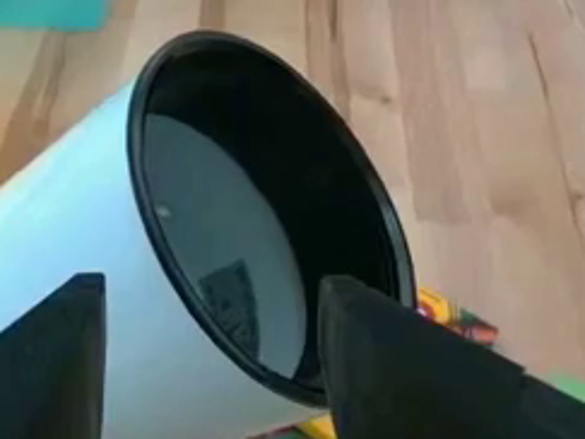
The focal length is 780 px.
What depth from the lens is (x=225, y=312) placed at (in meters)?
0.29

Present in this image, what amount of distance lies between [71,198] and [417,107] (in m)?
0.37

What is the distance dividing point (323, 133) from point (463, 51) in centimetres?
34.8

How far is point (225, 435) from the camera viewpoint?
233 millimetres

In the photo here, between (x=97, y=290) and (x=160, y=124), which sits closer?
(x=97, y=290)

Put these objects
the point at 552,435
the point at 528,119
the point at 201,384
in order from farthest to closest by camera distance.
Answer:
the point at 528,119 > the point at 201,384 > the point at 552,435

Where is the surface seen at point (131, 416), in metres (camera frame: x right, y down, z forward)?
(-0.048, 0.057, 0.227)

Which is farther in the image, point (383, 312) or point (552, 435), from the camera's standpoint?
point (383, 312)

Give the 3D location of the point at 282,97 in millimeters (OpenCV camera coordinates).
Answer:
(-4, -41, 267)

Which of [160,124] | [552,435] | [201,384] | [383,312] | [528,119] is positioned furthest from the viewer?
[528,119]

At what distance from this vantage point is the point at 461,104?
0.55 meters

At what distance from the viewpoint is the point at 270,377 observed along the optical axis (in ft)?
0.66

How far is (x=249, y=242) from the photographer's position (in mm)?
287

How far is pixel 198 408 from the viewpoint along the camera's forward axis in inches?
8.55

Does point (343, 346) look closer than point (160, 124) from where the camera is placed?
Yes

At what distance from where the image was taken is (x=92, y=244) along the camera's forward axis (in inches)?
8.08

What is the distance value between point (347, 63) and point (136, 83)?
373 millimetres

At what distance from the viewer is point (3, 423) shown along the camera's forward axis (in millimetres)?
63

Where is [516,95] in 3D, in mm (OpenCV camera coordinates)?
(149, -86, 567)

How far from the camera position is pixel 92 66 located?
0.52 meters

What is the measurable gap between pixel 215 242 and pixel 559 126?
34.4 cm

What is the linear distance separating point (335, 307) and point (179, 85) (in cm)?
15.5

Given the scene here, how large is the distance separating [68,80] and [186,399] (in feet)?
1.15
